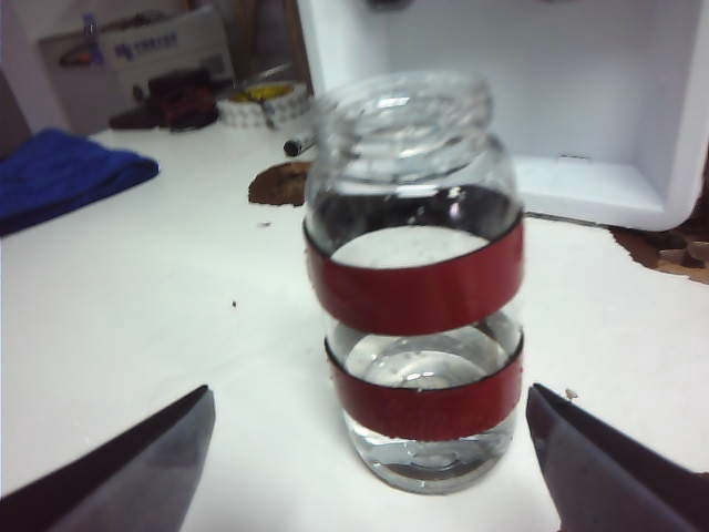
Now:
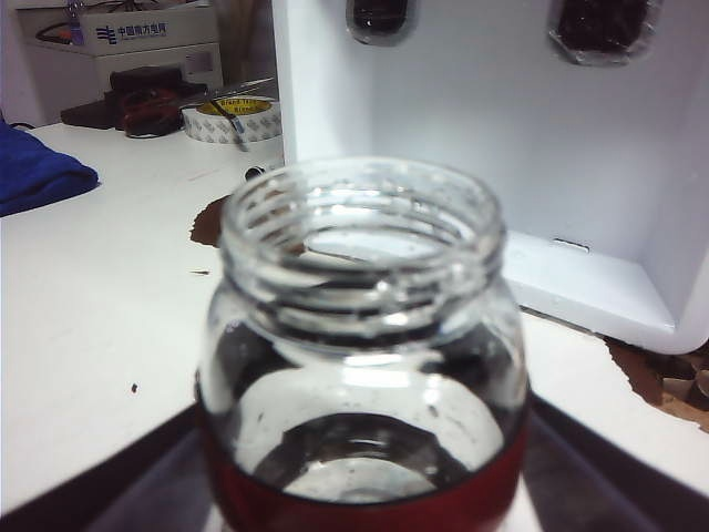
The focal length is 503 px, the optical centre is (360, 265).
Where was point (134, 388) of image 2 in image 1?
[234, 304]
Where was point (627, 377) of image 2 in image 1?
[628, 252]
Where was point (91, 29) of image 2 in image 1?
[109, 48]
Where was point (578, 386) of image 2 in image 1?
[587, 263]
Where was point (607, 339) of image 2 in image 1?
[611, 228]
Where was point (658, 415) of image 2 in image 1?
[654, 274]
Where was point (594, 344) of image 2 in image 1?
[599, 233]
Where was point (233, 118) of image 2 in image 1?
[263, 102]
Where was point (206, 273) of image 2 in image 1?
[269, 224]
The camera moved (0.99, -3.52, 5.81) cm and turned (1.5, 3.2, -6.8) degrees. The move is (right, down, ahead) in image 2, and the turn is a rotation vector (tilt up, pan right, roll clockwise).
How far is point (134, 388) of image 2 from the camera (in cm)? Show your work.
Same point in image 1: (234, 304)
Lens distortion: small
Corrected for the turn = (234, 304) rotated by (-1.5, -3.2, 6.8) degrees = (199, 301)
Parallax in y = 301 - 388 = -87 px
Pixels from centre = 301 - 265 = 36 px
Depth = (focal length × move down - pixels from centre × move ahead) / parallax = (503 × (-3.52) - 36 × 5.81) / (-87) = (-1770.56 - 209.16) / (-87) = -1979.72 / (-87) = 22.8 cm
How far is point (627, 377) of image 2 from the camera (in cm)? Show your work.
Same point in image 1: (628, 252)
Lens distortion: small
Corrected for the turn = (628, 252) rotated by (-1.5, -3.2, 6.8) degrees = (592, 295)
Parallax in y = 295 - 377 = -82 px
Pixels from centre = 295 - 265 = 30 px
Depth = (focal length × move down - pixels from centre × move ahead) / parallax = (503 × (-3.52) - 30 × 5.81) / (-82) = (-1770.56 - 174.3) / (-82) = -1944.86 / (-82) = 23.7 cm
